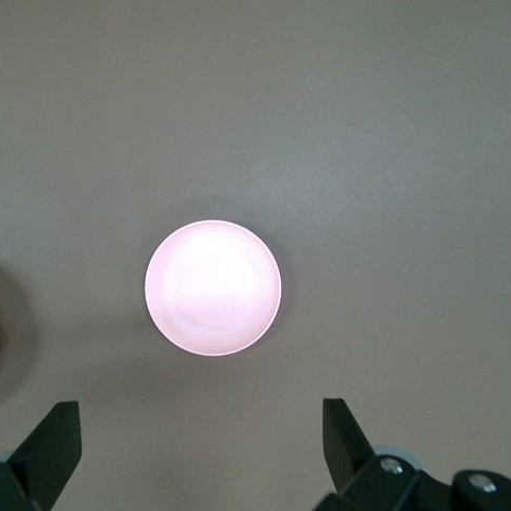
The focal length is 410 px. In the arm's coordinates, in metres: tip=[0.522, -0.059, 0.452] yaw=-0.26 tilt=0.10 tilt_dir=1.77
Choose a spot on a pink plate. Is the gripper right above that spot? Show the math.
Pink plate: at (213, 289)
Where the gripper would land: (232, 288)
Gap right in the image ~ -0.028 m
Gap up in the image ~ 0.000 m
Image right, in the arm's axes = (cos(yaw), sin(yaw)) = (cos(-0.26), sin(-0.26)) = (0.966, -0.257)
Image up, in the arm's axes = (-sin(yaw), cos(yaw)) = (0.257, 0.966)
Move = gap right * image right + gap up * image up = -0.028 * (0.966, -0.257) + 0.000 * (0.257, 0.966) = (-0.027, 0.007) m
Target = tip + move = (0.522, -0.059) + (-0.027, 0.007) = (0.495, -0.052) m
Distance to move = sqrt((-0.027)**2 + 0.007**2) = 0.028 m
Lined up (within 0.02 m)? 0.028 >= 0.02, so no
